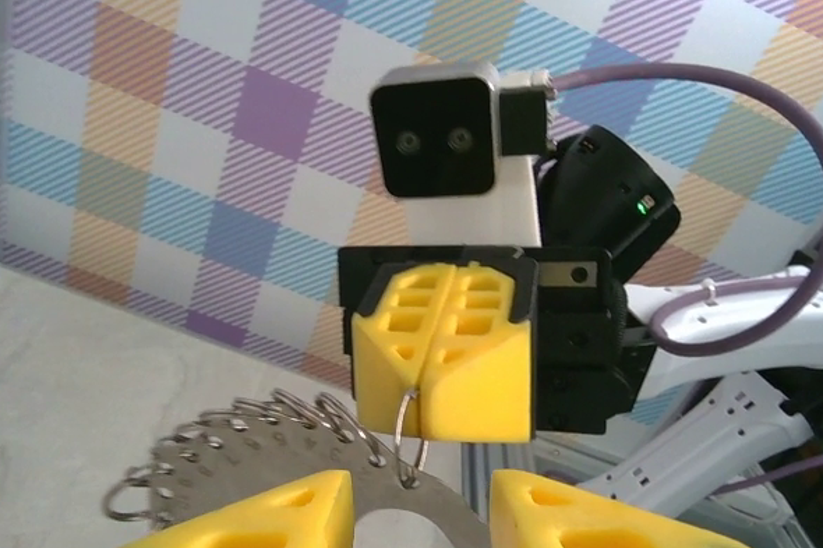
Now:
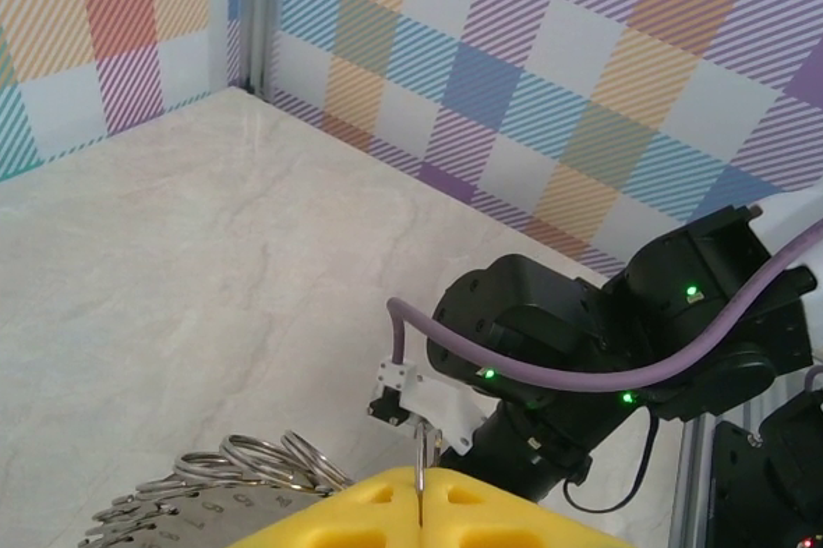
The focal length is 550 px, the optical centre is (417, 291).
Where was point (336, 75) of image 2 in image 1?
[82, 229]
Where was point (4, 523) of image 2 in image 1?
out of view
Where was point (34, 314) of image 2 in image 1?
out of view
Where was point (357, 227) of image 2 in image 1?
[120, 402]
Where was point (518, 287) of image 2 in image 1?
moved
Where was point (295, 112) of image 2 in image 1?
[31, 267]
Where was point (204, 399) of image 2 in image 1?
out of view
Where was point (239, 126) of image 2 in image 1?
out of view
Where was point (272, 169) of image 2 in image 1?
[7, 347]
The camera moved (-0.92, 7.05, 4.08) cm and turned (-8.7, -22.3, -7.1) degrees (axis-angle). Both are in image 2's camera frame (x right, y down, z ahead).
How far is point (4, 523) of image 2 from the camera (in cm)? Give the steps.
Same point in image 1: out of view, so can't triangulate
Estimated depth ≈ 34.0 cm
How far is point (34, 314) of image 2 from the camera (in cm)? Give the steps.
Same point in image 1: out of view, so can't triangulate
Estimated depth ≈ 44.8 cm
